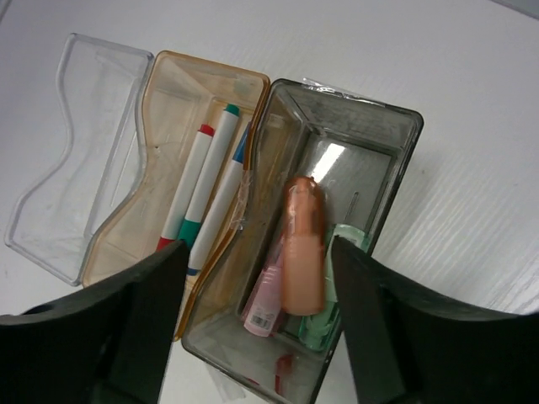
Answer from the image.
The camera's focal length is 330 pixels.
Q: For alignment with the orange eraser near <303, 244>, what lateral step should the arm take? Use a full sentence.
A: The left/right gap between the gripper fingers and the orange eraser near <303, 244> measures 25 mm right.
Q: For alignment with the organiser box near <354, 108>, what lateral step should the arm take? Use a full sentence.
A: The left/right gap between the gripper fingers and the organiser box measures 49 mm right.
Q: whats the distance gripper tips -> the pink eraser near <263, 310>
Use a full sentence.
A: The distance from the fingertips to the pink eraser near <263, 310> is 86 mm.
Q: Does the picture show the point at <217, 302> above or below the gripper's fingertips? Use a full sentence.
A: In the picture, the point at <217, 302> is below the gripper's fingertips.
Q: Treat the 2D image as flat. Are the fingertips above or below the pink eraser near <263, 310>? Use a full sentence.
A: In the 2D image, the fingertips are above the pink eraser near <263, 310>.
